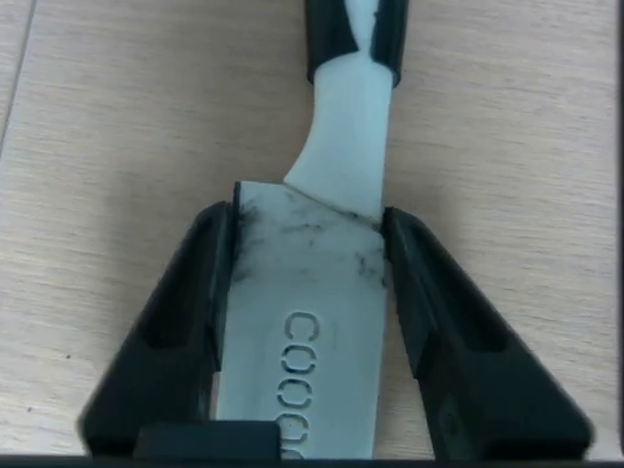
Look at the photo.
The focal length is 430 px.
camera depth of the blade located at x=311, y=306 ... 0.11 m
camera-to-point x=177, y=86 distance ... 0.12 m
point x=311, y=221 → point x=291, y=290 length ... 0.02 m
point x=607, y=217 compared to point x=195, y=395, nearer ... Point x=195, y=395
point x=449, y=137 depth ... 0.13 m
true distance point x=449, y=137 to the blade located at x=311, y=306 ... 0.06 m
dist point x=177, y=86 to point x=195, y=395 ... 0.09 m
